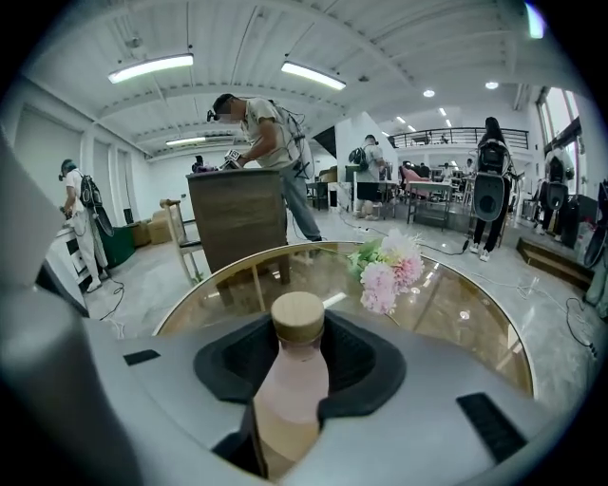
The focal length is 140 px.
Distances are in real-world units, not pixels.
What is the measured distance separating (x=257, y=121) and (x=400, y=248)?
1.17m

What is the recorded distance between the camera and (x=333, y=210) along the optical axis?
11.391 feet

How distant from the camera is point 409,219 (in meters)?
2.41

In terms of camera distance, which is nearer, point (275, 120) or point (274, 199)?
point (274, 199)

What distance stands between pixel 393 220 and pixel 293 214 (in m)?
2.16

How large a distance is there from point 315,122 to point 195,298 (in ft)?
16.04

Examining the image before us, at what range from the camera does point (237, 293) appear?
34.9cm

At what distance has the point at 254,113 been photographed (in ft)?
2.69

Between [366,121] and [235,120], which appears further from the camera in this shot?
[366,121]

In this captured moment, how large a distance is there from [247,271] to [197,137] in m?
5.08

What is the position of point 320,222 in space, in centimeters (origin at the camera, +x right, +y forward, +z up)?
(34.2, 263.8, 32.7)

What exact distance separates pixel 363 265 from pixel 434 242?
6.176ft

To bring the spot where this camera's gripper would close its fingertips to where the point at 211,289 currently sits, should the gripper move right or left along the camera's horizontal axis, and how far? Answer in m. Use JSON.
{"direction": "left", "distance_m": 0.202}

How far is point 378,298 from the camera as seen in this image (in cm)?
16.9

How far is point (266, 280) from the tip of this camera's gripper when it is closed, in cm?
32.8

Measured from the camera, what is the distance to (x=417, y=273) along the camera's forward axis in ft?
0.60

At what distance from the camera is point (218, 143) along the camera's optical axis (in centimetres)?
374.5

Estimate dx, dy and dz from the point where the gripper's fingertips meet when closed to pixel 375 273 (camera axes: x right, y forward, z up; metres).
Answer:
(0.104, 0.069, 0.008)

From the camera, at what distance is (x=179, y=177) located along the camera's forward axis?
3739 millimetres

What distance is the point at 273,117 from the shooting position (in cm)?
84.0

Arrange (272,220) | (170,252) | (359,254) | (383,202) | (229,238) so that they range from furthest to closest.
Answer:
(383,202) > (170,252) > (272,220) > (229,238) > (359,254)

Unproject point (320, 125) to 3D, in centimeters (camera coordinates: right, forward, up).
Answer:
(54.8, 358.8, 340.7)

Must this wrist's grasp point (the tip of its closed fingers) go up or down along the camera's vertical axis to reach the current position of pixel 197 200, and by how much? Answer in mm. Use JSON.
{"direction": "up", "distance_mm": 235}

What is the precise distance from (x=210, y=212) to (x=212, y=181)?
143 mm

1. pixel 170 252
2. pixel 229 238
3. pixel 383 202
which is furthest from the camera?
pixel 383 202

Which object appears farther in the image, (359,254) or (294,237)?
(294,237)

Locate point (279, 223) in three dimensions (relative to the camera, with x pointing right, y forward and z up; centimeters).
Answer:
(-13.0, 82.3, 9.7)
